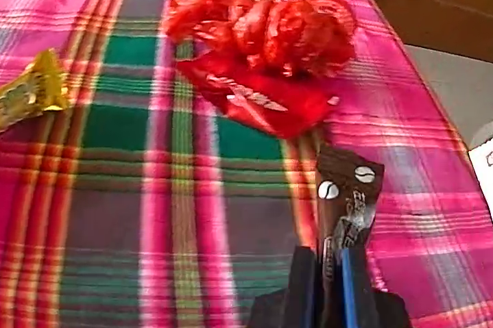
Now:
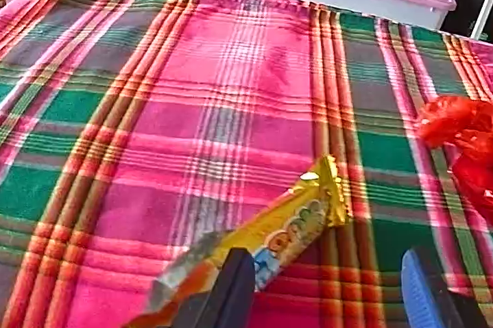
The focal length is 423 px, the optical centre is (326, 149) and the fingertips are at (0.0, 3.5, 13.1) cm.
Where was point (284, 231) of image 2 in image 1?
out of view
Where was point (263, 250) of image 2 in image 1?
out of view
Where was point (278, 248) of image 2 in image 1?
out of view
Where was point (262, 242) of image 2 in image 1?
out of view
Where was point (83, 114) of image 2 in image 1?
out of view
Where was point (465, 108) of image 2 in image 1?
[200, 0]
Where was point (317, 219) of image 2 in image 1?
[24, 100]
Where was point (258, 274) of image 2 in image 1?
out of view
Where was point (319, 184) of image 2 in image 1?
[33, 71]
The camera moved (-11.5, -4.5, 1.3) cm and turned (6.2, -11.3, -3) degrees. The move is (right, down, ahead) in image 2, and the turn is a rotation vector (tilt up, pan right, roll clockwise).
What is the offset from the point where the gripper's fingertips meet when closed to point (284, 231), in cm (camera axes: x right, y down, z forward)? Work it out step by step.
Match in image 1: out of view, so can't triangulate
Depth by eye ≈ 18.0 cm
Right of the camera = (x - centre x) × depth / focal length = (284 - 326) × 18.0 / 423 = -1.8 cm
Down from the camera = (y - centre y) × depth / focal length = (231 - 149) × 18.0 / 423 = 3.5 cm
Offset = (right, down, depth) - fingertips = (-1.8, 3.5, 18.0) - (0.0, 3.5, 13.1) = (-1.8, 0.0, 4.9) cm
Between the fingers? no
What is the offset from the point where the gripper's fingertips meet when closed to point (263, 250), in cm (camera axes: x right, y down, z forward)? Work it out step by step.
Match in image 1: out of view, so can't triangulate
Depth by eye ≈ 17.0 cm
Right of the camera ≈ -2.6 cm
Down from the camera ≈ 4.2 cm
Offset = (right, down, depth) - fingertips = (-2.6, 4.2, 17.0) - (0.0, 3.5, 13.1) = (-2.6, 0.7, 3.9) cm
Between the fingers? no
